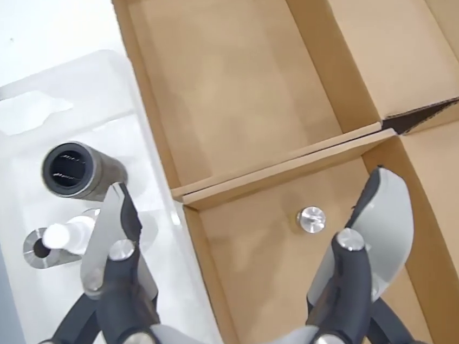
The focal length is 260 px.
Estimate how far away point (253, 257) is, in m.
0.281
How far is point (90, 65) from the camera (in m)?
0.217
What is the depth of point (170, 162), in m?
0.270
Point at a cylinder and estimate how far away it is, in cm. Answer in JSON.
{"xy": [75, 170], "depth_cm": 26.2}
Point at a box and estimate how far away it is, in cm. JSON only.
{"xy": [288, 37], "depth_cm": 32.5}
